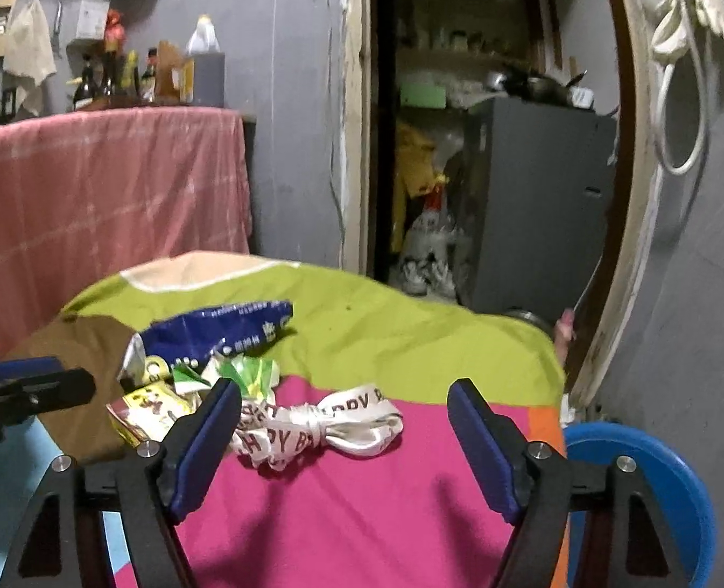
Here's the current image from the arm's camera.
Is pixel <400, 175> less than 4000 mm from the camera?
Yes
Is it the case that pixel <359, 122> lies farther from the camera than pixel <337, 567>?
Yes
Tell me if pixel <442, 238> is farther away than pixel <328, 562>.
Yes
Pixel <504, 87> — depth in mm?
1043 mm from the camera.
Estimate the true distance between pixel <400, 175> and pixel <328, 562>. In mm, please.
Just about 1590 mm.
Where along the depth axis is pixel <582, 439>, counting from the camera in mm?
It's 278 mm away.
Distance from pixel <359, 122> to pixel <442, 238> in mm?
That's roughly 1016 mm.
